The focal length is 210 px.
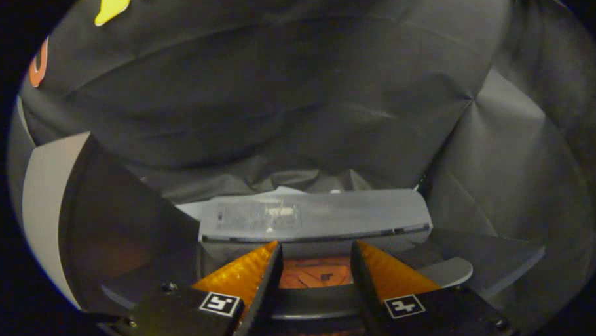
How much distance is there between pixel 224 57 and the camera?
0.307m

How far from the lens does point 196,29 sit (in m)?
0.239

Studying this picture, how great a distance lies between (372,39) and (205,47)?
0.296 meters

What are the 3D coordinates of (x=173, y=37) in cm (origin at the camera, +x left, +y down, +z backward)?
(22.3, -24.6, -23.8)

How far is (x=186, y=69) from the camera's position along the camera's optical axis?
1.022 ft

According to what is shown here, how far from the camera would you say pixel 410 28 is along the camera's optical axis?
263 millimetres

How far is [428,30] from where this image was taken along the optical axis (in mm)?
255

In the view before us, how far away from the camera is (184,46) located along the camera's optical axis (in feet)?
0.866

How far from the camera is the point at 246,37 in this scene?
0.278 meters

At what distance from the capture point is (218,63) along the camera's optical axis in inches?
12.47

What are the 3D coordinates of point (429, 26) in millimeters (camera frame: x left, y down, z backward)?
(-238, -309, -247)

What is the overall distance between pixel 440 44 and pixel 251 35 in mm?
357

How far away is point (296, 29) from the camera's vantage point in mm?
276

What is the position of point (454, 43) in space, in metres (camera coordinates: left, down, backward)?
(-0.302, -0.288, -0.257)
